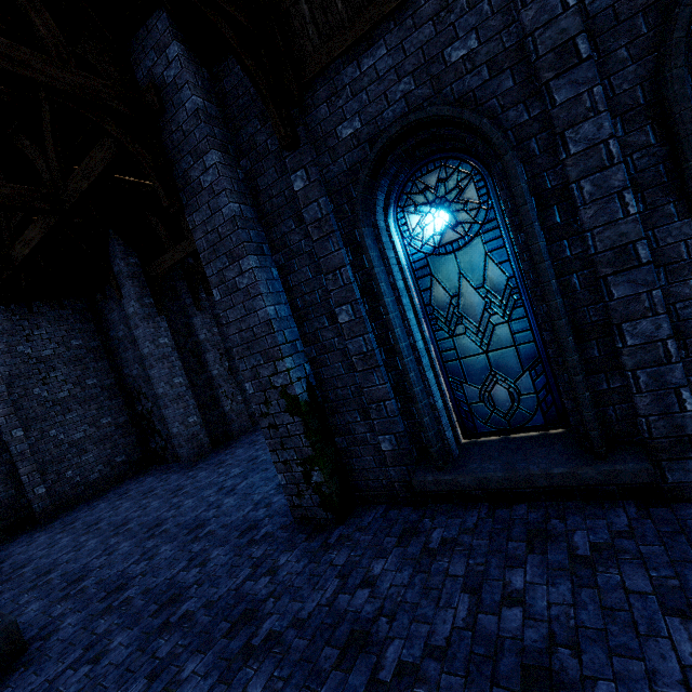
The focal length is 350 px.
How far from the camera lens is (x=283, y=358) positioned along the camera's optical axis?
5.00 metres

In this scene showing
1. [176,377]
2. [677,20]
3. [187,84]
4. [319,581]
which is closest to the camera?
[677,20]

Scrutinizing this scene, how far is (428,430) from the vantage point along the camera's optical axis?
4.40m

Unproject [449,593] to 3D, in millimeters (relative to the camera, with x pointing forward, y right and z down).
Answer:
(3344, 998, 2388)

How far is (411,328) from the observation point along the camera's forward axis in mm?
4457

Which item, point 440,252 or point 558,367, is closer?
point 558,367

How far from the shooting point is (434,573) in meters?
3.64

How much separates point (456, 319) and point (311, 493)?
11.0 feet

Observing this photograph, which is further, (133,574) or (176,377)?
(176,377)

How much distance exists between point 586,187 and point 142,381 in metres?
14.3

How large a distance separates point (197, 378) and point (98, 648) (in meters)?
9.77

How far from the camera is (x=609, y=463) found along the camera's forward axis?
3.48m

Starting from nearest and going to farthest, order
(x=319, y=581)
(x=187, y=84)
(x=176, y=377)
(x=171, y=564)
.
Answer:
(x=319, y=581), (x=187, y=84), (x=171, y=564), (x=176, y=377)

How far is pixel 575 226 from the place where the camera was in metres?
3.49

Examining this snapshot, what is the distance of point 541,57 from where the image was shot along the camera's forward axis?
3.29 m

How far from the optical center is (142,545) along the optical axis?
266 inches

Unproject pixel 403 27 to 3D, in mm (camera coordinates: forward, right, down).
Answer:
(3854, 644, -3546)

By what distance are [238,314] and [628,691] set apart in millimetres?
5304

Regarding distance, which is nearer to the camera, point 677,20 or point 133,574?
point 677,20

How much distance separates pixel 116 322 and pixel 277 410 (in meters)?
11.2

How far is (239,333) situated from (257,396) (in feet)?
3.33

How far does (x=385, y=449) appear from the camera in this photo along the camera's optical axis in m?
5.00

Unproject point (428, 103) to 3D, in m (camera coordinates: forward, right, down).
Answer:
(3.89, 0.93, -2.73)
